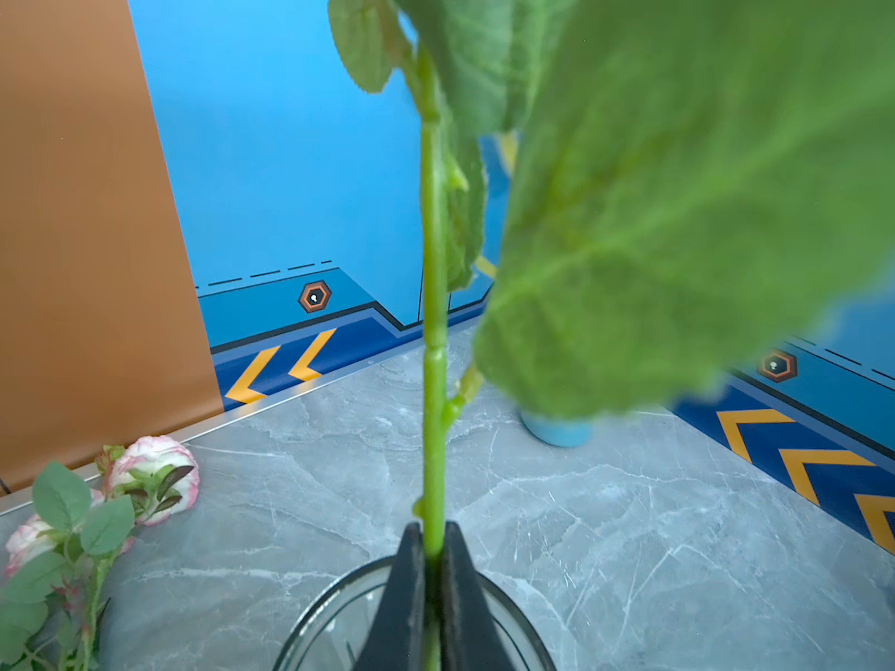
From the hand's current position, the pink bloom at column 153, row 453 is to the left.
The TCP must translate sideways to align with the leaf at column 60, row 490, by 28 cm to the left.
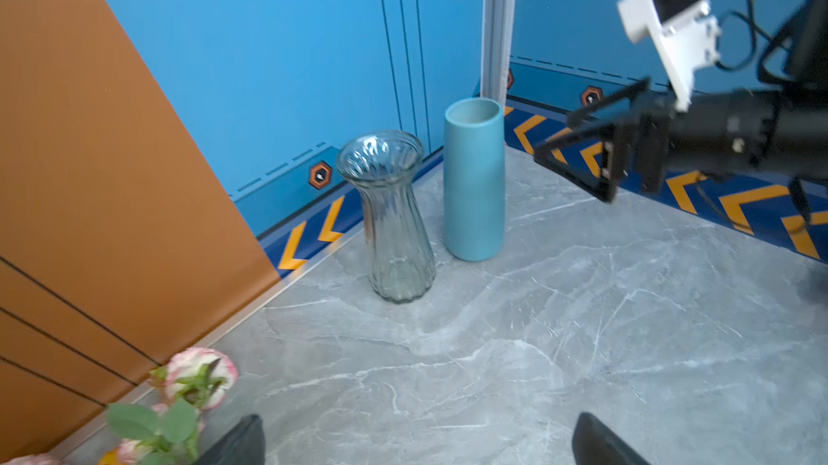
From the hand's current position, the light-blue cylindrical vase is to the right.
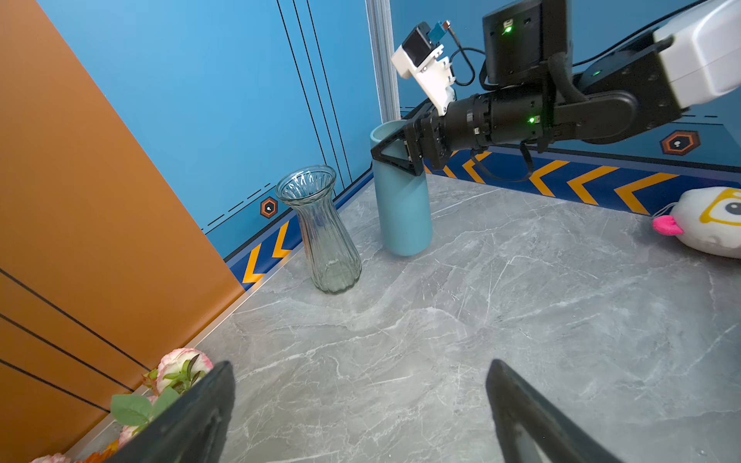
From the hand's current position, the pink bloom at column 171, row 364 is to the left.
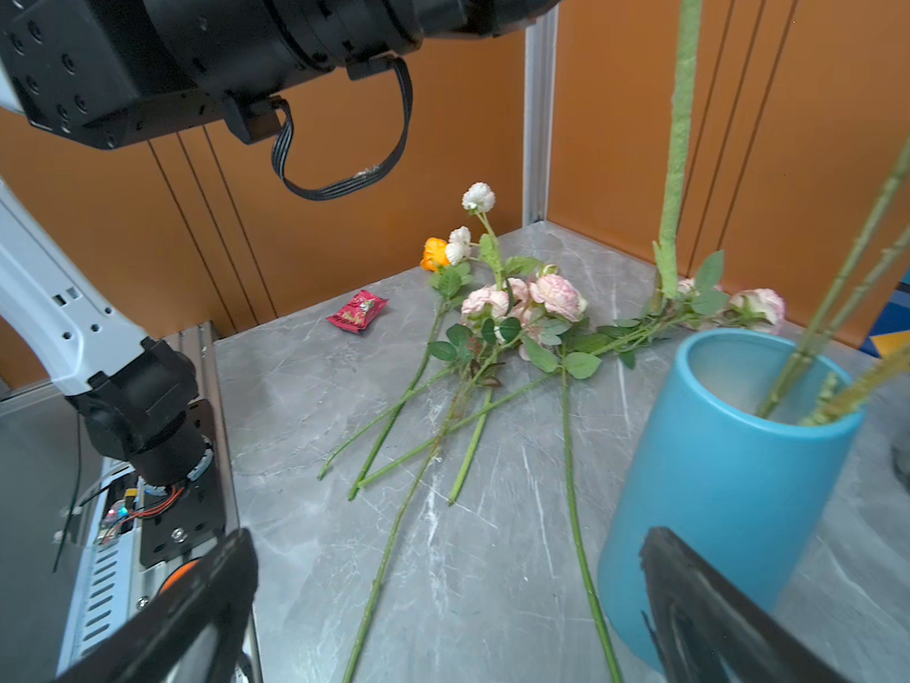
From the hand's current position, the leaf at column 579, row 362 is to the right.
